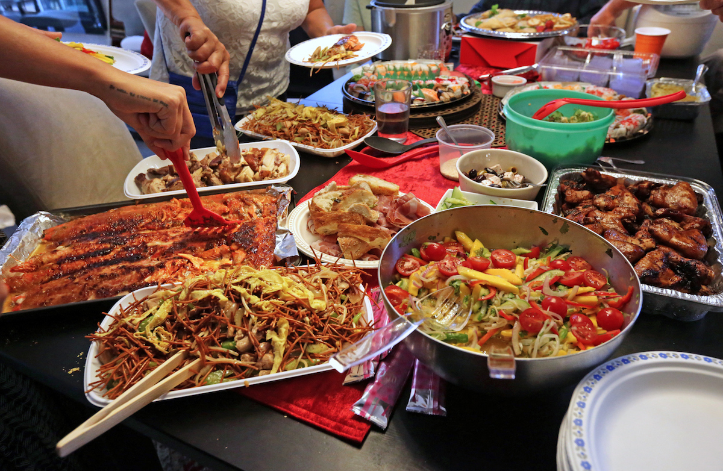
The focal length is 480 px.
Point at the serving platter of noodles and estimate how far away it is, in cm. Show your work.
Location: (229, 329)
Edge pixels: (88, 355), (368, 301)
Size in pixels = √((368 − 88)² + (355 − 301)²) = 285 px
Real size ≈ 32.6 cm
Depth = focal length × real size / size in pixels = 480 × 32.6 / 285 = 54.9 cm
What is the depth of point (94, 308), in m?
0.605
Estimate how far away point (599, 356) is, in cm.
42.2
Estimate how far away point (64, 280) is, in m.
0.656
